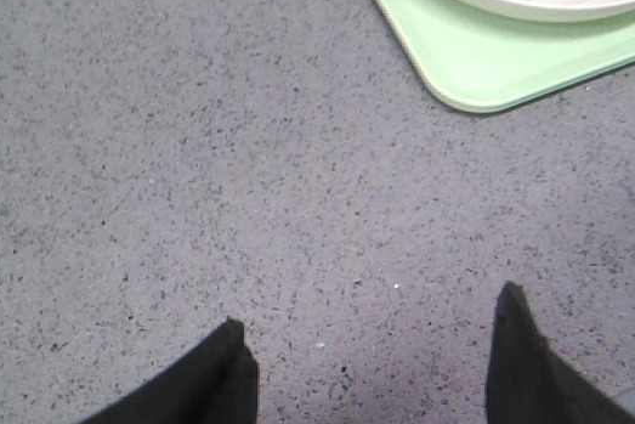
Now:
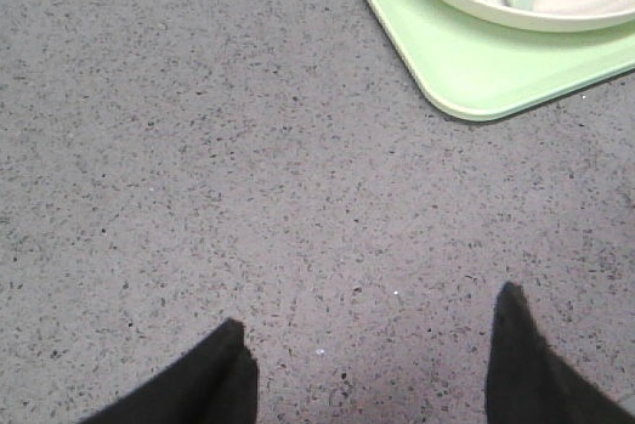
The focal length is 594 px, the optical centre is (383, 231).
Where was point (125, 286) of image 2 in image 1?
[125, 278]
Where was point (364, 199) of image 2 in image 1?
[365, 192]
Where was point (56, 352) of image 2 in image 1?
[56, 345]
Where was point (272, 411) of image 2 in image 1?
[272, 404]
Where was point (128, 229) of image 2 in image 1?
[128, 221]
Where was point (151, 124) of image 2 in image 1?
[151, 115]
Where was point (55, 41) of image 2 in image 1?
[54, 31]
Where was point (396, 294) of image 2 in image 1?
[396, 287]
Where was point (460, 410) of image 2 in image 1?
[460, 403]
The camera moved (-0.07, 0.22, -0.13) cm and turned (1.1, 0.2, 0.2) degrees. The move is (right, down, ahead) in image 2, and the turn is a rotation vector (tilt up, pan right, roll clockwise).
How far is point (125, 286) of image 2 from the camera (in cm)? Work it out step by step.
Match in image 1: (125, 278)
Lens distortion: small
Corrected for the turn = (125, 278) rotated by (-1.1, -0.2, -0.2) degrees = (122, 290)
Disparity in y = 290 − 286 = 4 px, too small to triangulate
Depth ≈ 28.7 cm
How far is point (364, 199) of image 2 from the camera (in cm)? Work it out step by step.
Match in image 1: (365, 192)
Lens distortion: small
Corrected for the turn = (365, 192) rotated by (-1.1, -0.2, -0.2) degrees = (363, 204)
Disparity in y = 204 − 199 = 5 px, too small to triangulate
Depth ≈ 31.6 cm
